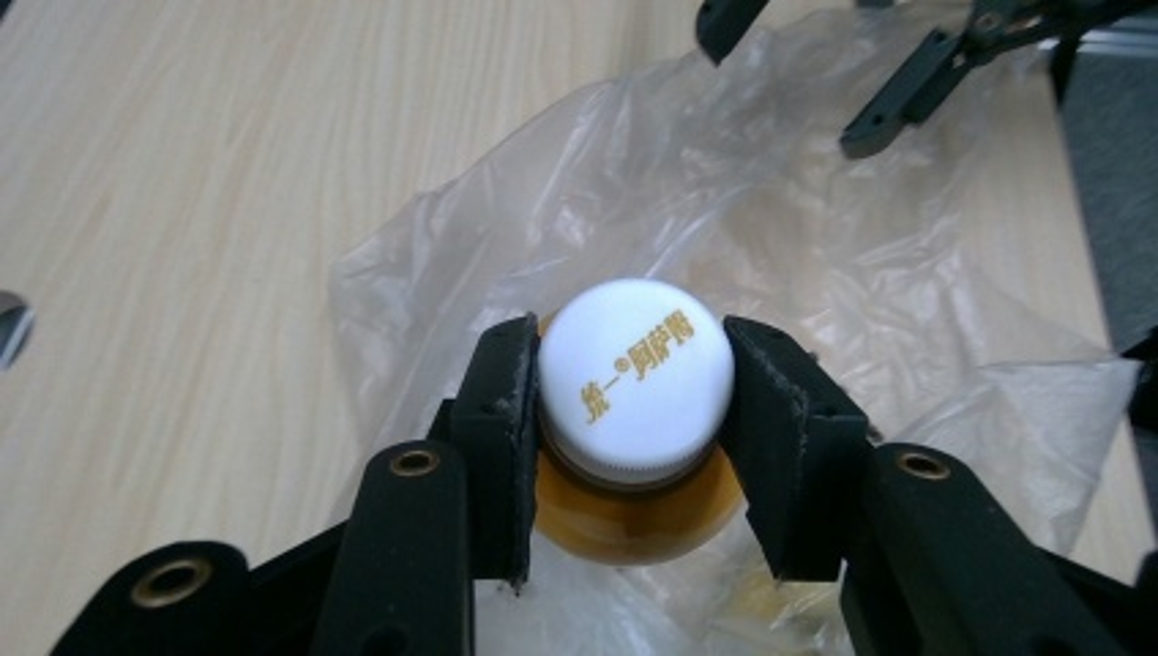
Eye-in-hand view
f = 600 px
Prompt: Planning a pinch grasp: is the white cap narrower than the 2 in finger gap?
1) Yes 2) No
Response: 1)

Prompt: To pick up the bottle, how wide is it across?
Response: 1.1 in

Prompt: For this image, determine the depth of the white cap.
1) 3.6 in 2) 2.3 in
Response: 1)

Prompt: From this vantage point, how far off is the bottle?
1) 5.4 in 2) 2.7 in 3) 3.8 in
Response: 3)

